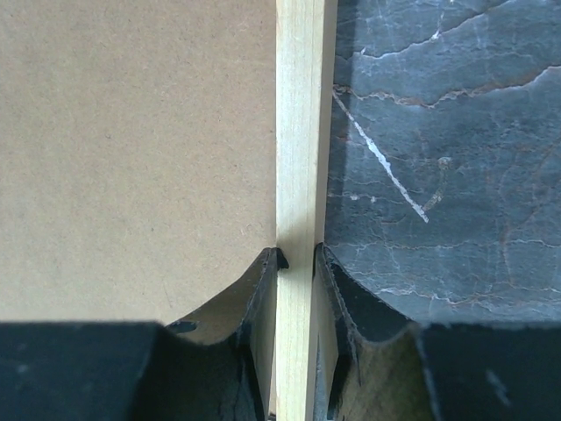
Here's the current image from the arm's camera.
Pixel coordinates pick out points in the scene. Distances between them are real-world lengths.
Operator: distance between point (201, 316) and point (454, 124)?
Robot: 9.7 centimeters.
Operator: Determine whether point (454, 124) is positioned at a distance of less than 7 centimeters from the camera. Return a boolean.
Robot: False
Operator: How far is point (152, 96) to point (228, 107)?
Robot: 3.4 centimeters.
